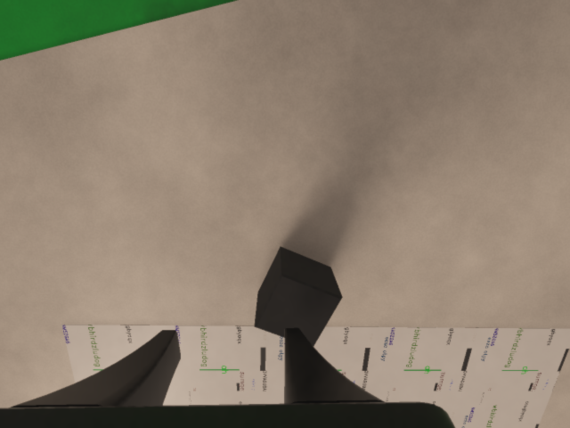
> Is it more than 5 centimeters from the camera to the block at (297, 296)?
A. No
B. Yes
B
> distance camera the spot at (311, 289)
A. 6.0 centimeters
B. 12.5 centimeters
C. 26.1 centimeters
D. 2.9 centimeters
B
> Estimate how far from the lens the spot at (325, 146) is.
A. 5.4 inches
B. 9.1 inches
A
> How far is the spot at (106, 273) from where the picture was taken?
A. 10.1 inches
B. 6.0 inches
B
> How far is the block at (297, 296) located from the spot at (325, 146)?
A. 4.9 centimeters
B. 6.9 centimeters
B
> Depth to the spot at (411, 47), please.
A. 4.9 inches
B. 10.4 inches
A
